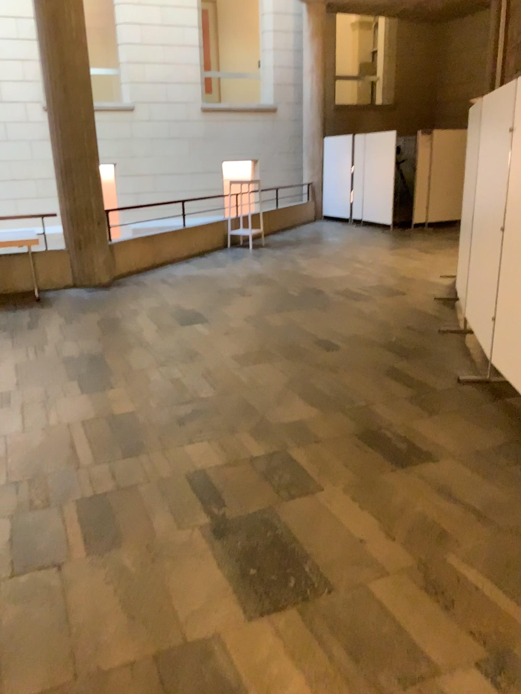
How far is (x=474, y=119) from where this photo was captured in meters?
4.49

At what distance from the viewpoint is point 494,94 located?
4156 mm

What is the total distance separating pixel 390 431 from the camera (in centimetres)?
338

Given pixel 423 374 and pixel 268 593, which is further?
pixel 423 374

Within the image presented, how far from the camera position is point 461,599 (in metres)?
2.07

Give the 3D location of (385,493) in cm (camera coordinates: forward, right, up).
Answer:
(273, 59, -73)

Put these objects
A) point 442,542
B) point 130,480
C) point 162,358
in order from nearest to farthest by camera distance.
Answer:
point 442,542, point 130,480, point 162,358

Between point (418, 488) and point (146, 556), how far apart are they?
1.30 m

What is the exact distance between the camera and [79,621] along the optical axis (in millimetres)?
2021

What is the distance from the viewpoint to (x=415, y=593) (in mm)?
2104

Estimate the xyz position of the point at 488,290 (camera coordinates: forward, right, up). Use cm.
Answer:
(436, 173, 37)

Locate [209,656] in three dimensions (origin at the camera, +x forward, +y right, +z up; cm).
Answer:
(186, -16, -102)

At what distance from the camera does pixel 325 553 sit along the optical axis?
233 centimetres

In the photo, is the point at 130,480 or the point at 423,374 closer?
the point at 130,480

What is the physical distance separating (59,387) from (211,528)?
6.85ft

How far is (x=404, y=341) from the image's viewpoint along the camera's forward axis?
4.94 meters

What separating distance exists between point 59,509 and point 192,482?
621mm

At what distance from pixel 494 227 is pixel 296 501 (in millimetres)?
2655

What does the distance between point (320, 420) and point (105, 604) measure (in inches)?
70.3

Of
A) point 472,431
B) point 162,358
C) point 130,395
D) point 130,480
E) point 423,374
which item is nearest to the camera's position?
point 130,480

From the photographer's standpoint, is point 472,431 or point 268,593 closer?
point 268,593

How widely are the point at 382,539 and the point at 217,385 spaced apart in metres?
1.95

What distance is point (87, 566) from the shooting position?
2.28 m
